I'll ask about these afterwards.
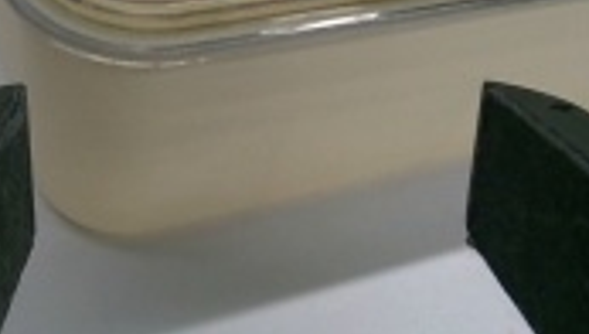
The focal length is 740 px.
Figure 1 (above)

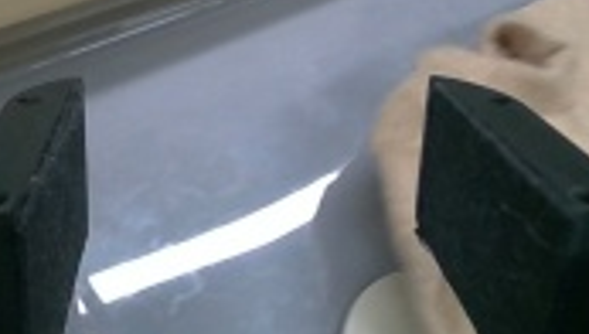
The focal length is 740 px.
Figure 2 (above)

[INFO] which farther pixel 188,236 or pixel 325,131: Pixel 325,131
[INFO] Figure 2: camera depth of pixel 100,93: 16 cm
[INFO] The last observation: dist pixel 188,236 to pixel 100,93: 4 cm
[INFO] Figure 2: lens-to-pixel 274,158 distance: 16 cm
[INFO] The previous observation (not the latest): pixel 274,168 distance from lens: 19 cm
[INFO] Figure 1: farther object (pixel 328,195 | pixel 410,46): Pixel 328,195
